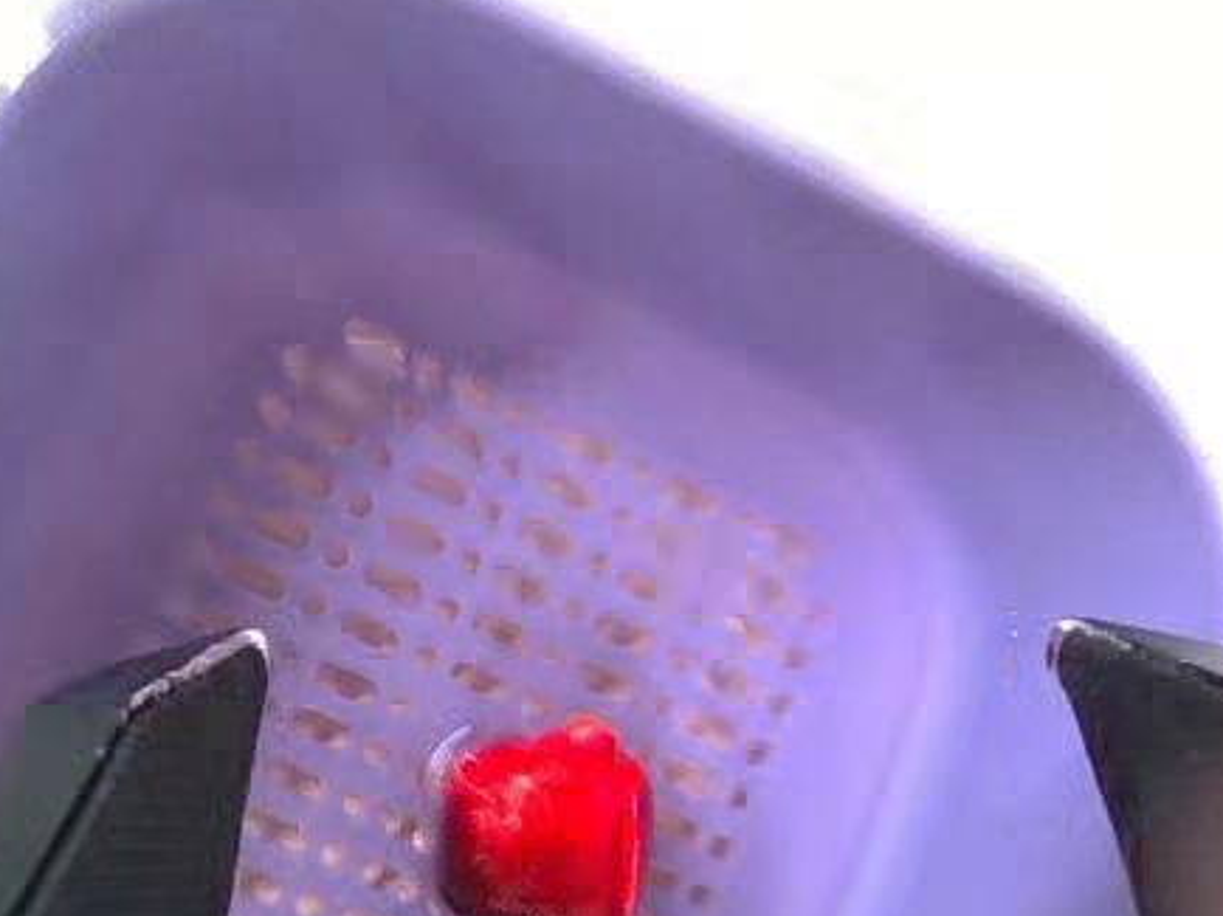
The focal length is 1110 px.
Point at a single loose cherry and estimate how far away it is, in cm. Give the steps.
Position in the image: (545, 832)
Endpoints: (435, 849), (648, 829)
Apparent span = √((648 − 435)² + (849 − 829)²) = 214 px
Real span ≈ 3.1 cm
Depth = focal length × real span / apparent span = 1110 × 3.1 / 214 = 16.1 cm
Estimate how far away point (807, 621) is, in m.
0.174
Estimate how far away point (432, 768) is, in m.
0.165
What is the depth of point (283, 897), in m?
0.159
